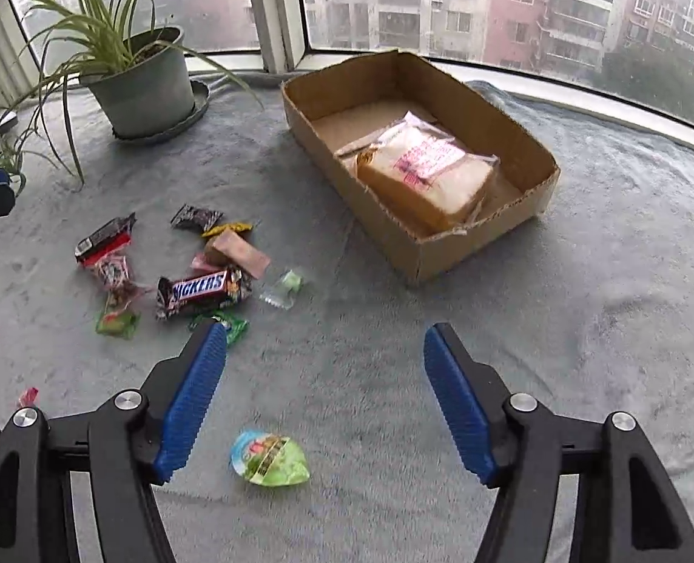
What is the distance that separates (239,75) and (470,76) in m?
0.329

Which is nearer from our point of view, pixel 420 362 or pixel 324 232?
pixel 420 362

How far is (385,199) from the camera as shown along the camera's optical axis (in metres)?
0.322

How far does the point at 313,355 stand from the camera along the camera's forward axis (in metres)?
0.269

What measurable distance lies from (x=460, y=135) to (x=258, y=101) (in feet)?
0.872

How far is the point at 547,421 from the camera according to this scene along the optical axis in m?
0.070

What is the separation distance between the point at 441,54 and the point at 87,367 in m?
0.558

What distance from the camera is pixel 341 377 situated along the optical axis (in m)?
0.260

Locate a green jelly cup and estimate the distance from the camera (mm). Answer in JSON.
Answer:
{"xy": [269, 457], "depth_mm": 214}

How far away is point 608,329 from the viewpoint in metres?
0.260

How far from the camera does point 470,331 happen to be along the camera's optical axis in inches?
10.70

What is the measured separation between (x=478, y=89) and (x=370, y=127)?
0.524 ft

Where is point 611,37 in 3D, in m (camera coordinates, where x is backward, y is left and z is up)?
(-0.330, -0.371, 0.308)

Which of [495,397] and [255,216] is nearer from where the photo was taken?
[495,397]

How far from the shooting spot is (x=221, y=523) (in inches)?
8.01

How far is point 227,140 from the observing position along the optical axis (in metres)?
0.404

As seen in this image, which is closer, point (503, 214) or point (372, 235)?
point (503, 214)

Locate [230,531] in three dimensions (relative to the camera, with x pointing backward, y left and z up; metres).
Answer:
(-0.201, 0.073, -0.171)
